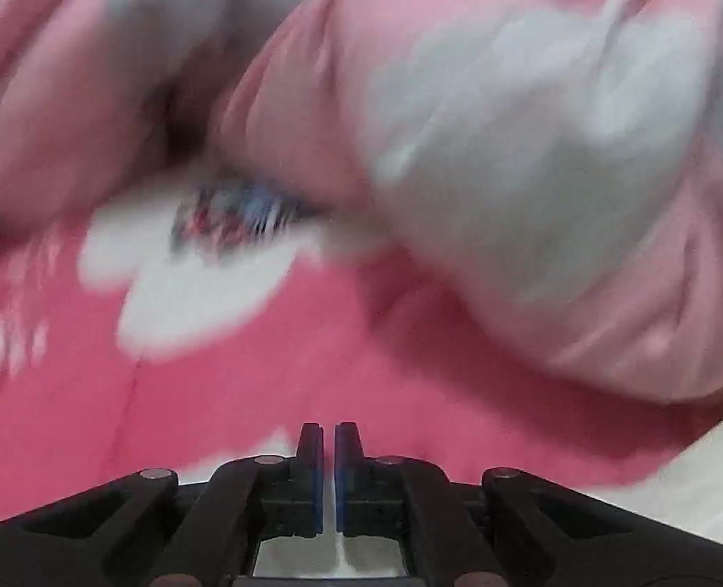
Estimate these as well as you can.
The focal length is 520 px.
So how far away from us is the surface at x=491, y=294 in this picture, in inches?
around 5.4 in
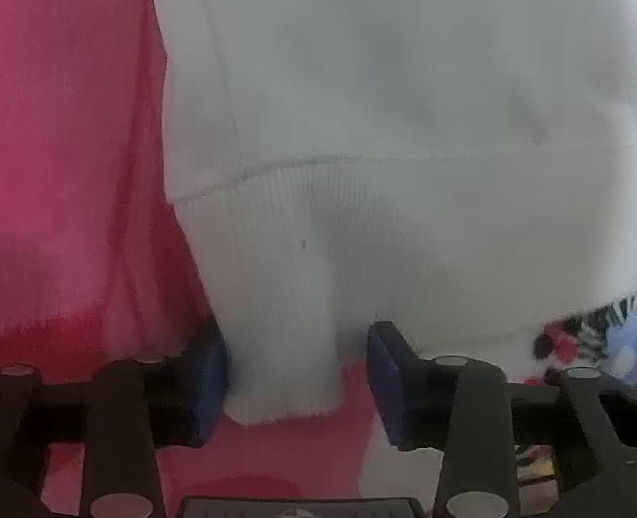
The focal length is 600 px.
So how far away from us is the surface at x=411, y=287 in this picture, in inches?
around 6.5 in
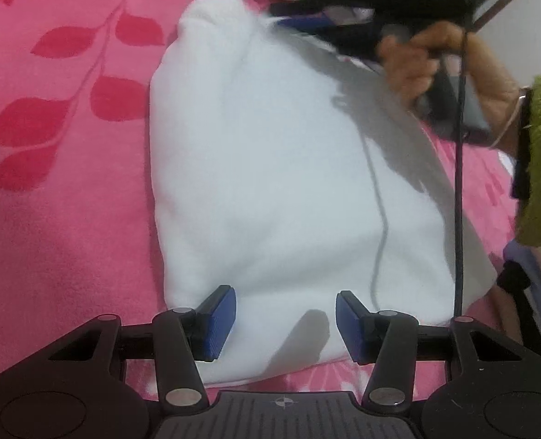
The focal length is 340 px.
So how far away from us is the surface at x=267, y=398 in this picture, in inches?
around 2.5 in
